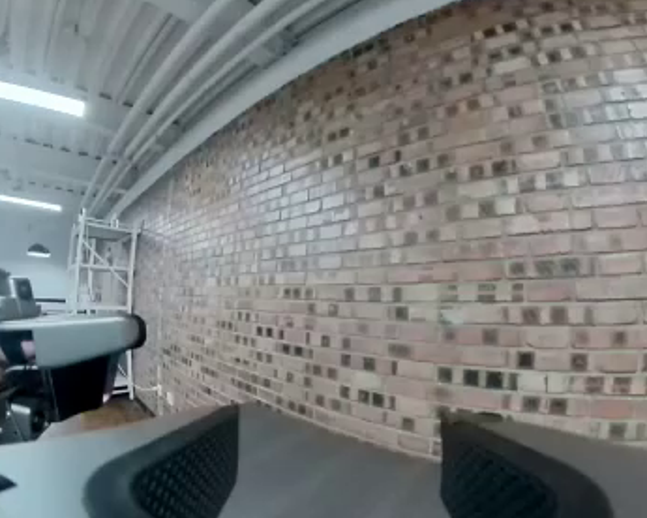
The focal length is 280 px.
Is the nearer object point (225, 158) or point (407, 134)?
point (407, 134)

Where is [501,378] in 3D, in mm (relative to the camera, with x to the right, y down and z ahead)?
(490, 326, 654)

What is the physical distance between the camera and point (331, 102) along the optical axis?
1.212 metres

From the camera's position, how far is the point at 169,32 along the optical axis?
160.3cm

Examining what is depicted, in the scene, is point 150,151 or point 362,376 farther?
point 150,151

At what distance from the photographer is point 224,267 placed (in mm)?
1594

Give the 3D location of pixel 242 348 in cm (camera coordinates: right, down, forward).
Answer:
(-42.1, 45.9, 139.3)

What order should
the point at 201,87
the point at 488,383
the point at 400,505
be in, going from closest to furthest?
the point at 400,505, the point at 488,383, the point at 201,87

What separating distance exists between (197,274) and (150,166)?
2.075 meters

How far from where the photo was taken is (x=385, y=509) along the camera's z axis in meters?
0.476

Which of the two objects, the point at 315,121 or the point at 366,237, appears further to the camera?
the point at 315,121

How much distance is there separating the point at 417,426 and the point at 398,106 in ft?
3.726

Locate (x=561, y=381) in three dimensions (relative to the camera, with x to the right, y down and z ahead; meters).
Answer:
(0.616, 0.314, 0.552)

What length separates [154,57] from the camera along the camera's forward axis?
181.0 centimetres

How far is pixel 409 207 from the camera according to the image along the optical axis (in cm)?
90.6

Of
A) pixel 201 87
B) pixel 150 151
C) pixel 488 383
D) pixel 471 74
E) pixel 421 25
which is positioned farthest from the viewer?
pixel 150 151

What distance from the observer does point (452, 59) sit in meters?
0.853

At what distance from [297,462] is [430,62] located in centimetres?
142.0

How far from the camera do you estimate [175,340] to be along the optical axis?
6.397 ft

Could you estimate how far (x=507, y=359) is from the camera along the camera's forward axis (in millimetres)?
654

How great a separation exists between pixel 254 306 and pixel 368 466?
3.001ft

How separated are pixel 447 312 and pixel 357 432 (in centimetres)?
54.9

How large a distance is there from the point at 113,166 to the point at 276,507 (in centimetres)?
384.3
